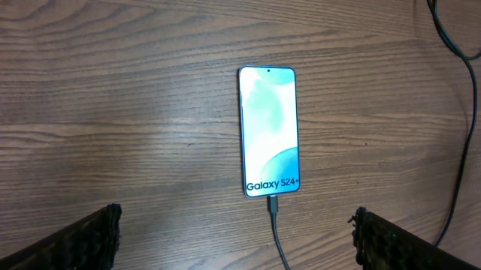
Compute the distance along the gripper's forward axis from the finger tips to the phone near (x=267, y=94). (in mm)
217 mm.

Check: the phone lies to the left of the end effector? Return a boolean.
False

